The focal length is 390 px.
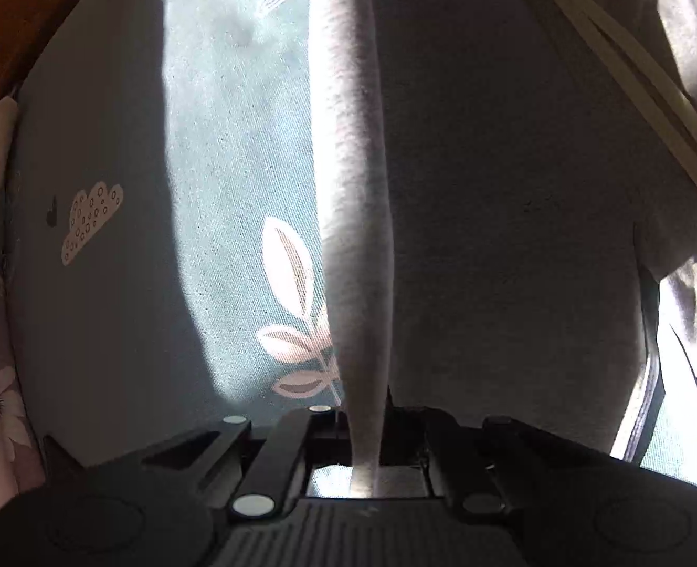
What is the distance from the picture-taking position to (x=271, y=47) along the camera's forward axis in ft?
0.77

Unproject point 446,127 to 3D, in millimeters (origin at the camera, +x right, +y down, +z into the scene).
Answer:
(49, -80, 187)

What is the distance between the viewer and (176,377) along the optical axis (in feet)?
0.87

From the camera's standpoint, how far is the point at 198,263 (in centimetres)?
25.2

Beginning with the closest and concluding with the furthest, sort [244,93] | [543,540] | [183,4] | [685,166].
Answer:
1. [543,540]
2. [685,166]
3. [244,93]
4. [183,4]

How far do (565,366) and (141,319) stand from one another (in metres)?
0.29

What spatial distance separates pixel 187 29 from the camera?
11.11 inches

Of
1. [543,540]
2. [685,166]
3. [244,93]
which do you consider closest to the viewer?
[543,540]

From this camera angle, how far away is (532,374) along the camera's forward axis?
0.557 feet

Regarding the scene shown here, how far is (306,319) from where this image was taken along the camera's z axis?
0.714 ft

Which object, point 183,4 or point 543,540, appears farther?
point 183,4

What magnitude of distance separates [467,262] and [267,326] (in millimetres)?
120

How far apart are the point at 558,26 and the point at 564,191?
99 millimetres

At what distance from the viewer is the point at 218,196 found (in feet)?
0.81

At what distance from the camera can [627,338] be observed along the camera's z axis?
0.476 feet

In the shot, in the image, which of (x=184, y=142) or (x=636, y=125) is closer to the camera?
(x=636, y=125)

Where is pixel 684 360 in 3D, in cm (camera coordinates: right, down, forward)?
(15.2, 3.4, 12.7)

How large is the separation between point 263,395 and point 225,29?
11.04 inches

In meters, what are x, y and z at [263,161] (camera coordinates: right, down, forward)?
(-0.053, -0.075, 0.231)

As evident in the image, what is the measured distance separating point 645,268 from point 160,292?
1.007 feet

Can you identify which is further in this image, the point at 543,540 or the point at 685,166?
the point at 685,166

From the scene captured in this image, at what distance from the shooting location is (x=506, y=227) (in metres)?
0.17

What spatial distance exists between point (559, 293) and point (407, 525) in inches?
5.76
